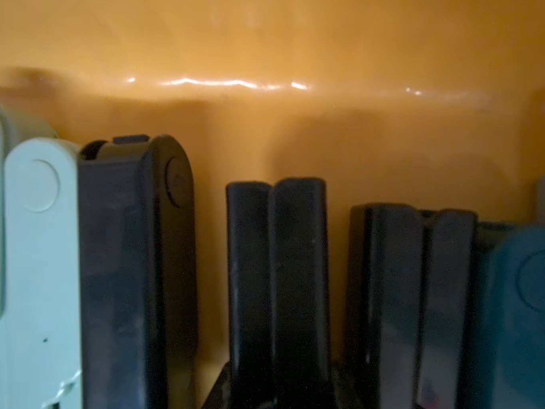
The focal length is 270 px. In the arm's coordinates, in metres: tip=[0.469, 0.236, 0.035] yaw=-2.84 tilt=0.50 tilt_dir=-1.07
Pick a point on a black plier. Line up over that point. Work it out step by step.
Black plier: at (129, 297)
Going straight down, the gripper lands at: (283, 375)
Error right in the image ≈ -0.045 m
Error up in the image ≈ 0.029 m
Image right, in the arm's axes = (cos(yaw), sin(yaw)) = (cos(-2.84), sin(-2.84)) = (-0.955, -0.297)
Image up, in the arm's axes = (-sin(yaw), cos(yaw)) = (0.297, -0.955)
Move = error right × image right + error up × image up = -0.045 × (-0.955, -0.297) + 0.029 × (0.297, -0.955) = (0.052, -0.014) m
New position = tip + move = (0.469, 0.236) + (0.052, -0.014) = (0.521, 0.222) m
Length of the move = √(0.052² + (-0.014)²) = 0.054 m
Lined up before the move (within 0.02 m)? 0.054 ≥ 0.02, so no
